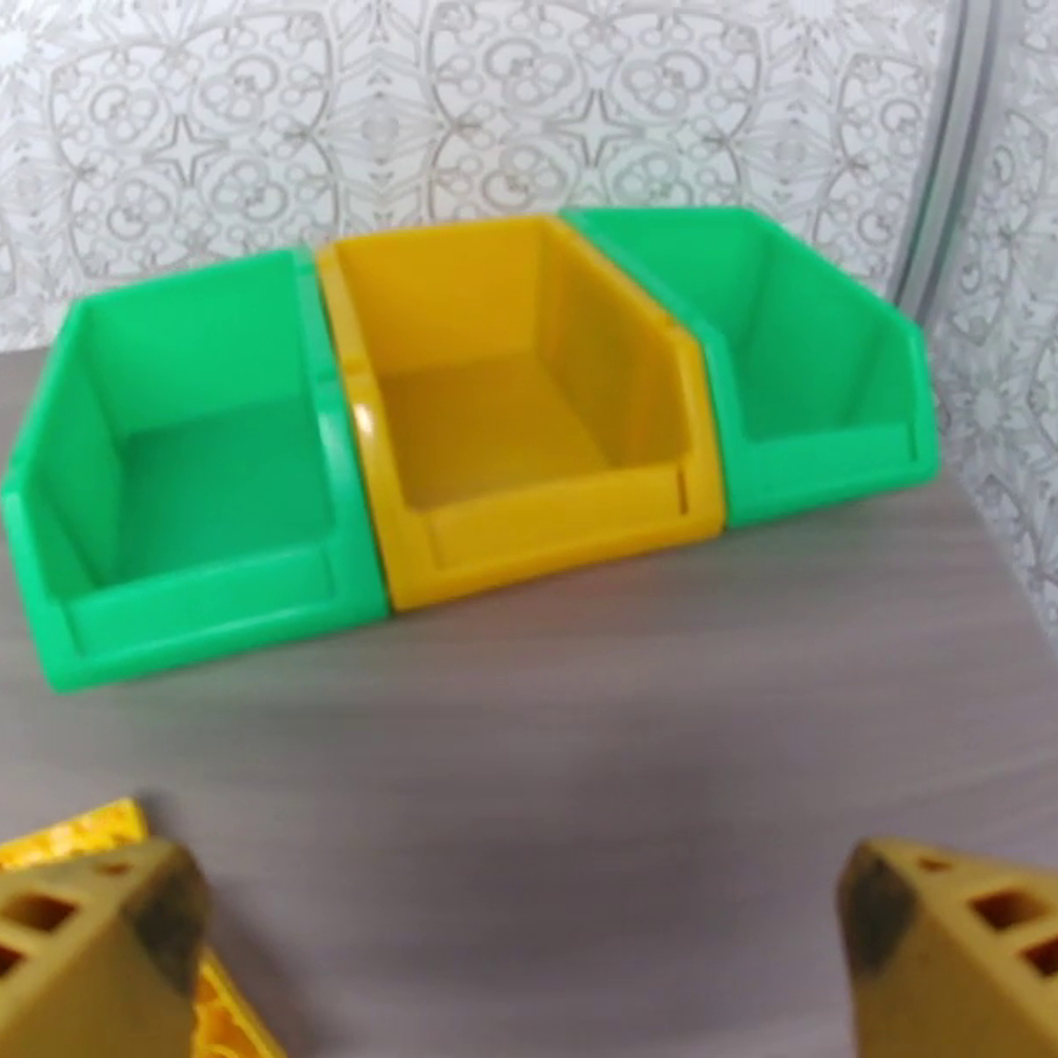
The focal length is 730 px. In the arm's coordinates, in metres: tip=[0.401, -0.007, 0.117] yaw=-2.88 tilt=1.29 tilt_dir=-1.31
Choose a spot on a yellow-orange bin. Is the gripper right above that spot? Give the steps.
Yellow-orange bin: at (512, 401)
Spot straight below the gripper: (535, 1007)
Gap right in the picture: about -0.011 m
Gap up in the picture: about 0.262 m
Picture right, in the arm's axes = (cos(yaw), sin(yaw)) = (cos(-2.88), sin(-2.88)) = (-0.966, -0.259)
Picture up, in the arm's axes = (-sin(yaw), cos(yaw)) = (0.259, -0.966)
Move = gap right * picture right + gap up * picture up = -0.011 * (-0.966, -0.259) + 0.262 * (0.259, -0.966) = (0.078, -0.250) m
New position = tip + move = (0.401, -0.007) + (0.078, -0.250) = (0.479, -0.257) m
Length of the move = sqrt(0.078^2 + (-0.250)^2) = 0.262 m
Lined up (within 0.02 m)? 0.262 >= 0.02, so no
